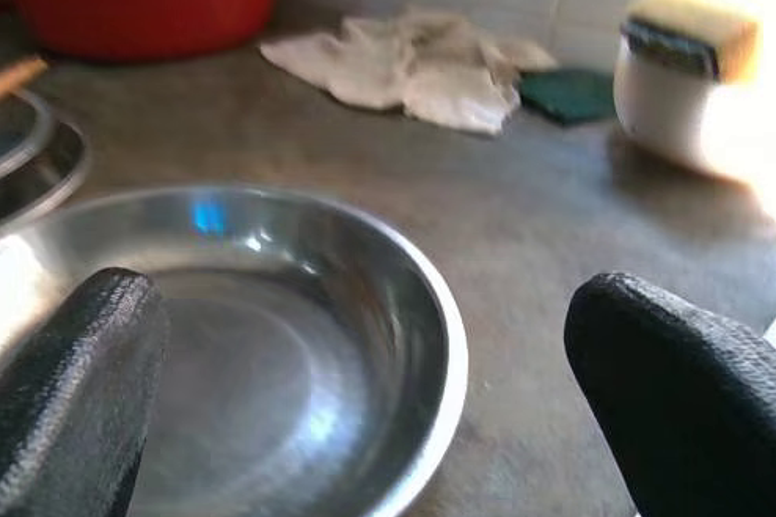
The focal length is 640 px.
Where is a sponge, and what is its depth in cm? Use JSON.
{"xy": [679, 27], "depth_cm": 31.6}
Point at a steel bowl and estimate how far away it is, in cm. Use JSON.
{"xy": [313, 393], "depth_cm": 21.7}
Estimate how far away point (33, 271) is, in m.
0.243
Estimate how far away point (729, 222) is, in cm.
31.3
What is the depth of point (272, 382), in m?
0.221
